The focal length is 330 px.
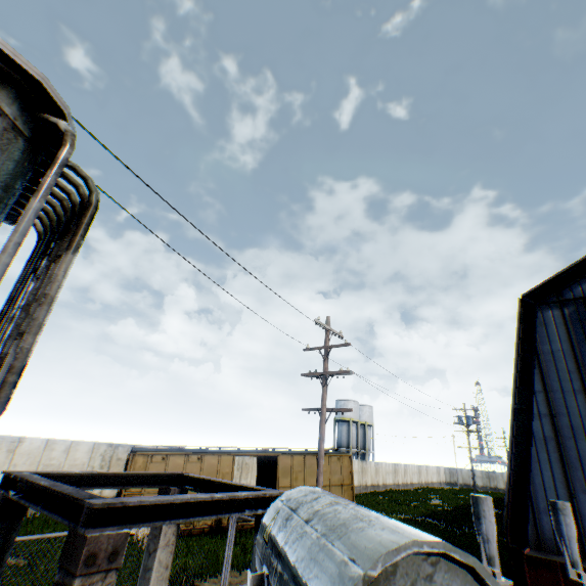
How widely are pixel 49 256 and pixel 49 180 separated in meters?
1.33

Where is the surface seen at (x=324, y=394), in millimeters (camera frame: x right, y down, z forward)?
(1297, 4027, 13095)

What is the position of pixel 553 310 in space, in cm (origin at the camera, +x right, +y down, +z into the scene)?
(1176, 77, 1437)

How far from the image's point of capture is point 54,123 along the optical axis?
8.80ft

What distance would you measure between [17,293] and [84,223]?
1.32m

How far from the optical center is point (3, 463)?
16549mm

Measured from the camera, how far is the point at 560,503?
257 cm

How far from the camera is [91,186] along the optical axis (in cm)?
330

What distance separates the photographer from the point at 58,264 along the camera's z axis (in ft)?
10.3

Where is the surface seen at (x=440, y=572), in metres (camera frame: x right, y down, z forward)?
(0.58, 1.09, 1.28)

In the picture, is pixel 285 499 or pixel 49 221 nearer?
pixel 285 499

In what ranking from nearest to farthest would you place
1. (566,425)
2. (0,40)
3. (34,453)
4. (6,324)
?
(0,40)
(6,324)
(566,425)
(34,453)

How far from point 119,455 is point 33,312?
21872mm

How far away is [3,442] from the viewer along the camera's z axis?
1668 centimetres

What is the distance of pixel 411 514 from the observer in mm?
28362

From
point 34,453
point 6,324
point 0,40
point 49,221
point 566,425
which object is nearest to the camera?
point 0,40

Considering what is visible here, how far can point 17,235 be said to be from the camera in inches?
88.1

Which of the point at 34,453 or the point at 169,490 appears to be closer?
the point at 169,490

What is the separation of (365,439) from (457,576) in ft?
206

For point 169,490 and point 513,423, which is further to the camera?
point 513,423

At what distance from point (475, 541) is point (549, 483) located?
32.2 ft

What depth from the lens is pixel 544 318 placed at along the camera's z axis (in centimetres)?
1447

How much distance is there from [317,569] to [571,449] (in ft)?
52.3
